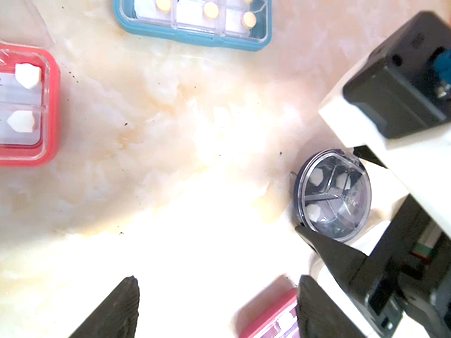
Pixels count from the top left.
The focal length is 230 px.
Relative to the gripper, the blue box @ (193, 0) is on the left.
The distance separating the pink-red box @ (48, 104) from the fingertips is 13.5 cm.
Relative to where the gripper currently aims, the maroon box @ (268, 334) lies 4.2 cm right and 10.1 cm down.
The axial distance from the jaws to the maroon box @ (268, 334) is 4.0 cm.
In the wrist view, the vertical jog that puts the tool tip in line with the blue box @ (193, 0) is 11.2 cm up.
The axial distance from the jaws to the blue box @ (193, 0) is 15.0 cm.
